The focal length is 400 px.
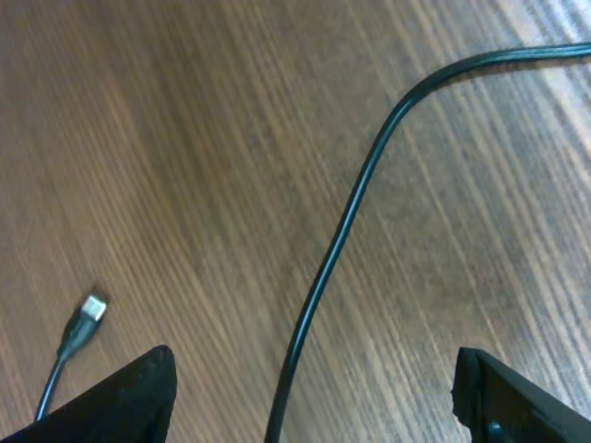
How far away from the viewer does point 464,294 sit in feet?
0.369

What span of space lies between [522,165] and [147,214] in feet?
0.420

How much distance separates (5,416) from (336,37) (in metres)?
0.212

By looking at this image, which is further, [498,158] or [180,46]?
[180,46]

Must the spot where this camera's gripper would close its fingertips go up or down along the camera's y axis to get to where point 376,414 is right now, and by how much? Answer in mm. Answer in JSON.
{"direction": "down", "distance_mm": 26}

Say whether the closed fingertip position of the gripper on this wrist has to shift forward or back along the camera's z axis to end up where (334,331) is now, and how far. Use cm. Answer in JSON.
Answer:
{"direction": "forward", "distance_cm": 3.3}

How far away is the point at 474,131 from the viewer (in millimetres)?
110

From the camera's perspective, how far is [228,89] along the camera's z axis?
140 millimetres

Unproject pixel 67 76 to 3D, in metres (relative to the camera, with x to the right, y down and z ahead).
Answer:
(-0.092, -0.059, 0.167)

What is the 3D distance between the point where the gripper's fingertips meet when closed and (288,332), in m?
0.039

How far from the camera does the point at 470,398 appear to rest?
87 millimetres

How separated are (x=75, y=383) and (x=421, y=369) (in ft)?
0.458

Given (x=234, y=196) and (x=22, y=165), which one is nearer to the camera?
(x=234, y=196)

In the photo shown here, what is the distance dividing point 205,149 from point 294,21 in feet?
0.173

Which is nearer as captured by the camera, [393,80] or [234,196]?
[393,80]

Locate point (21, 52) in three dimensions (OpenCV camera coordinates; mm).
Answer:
(-116, -72, 176)

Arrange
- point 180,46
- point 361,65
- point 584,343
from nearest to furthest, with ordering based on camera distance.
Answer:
point 584,343, point 361,65, point 180,46

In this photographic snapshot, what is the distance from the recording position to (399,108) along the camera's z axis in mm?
117

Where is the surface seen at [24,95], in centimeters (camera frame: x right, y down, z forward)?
(-11.5, -5.4, 17.6)

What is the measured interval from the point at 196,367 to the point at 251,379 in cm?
2.3

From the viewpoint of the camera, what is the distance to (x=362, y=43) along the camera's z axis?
0.122 m

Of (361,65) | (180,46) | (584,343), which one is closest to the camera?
(584,343)

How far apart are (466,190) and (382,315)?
0.148ft

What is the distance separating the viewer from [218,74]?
0.141 meters

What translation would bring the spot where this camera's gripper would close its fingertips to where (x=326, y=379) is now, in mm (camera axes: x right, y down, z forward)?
(4, 17, 34)

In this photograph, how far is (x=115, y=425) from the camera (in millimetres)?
70

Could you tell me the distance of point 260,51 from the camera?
0.442 ft
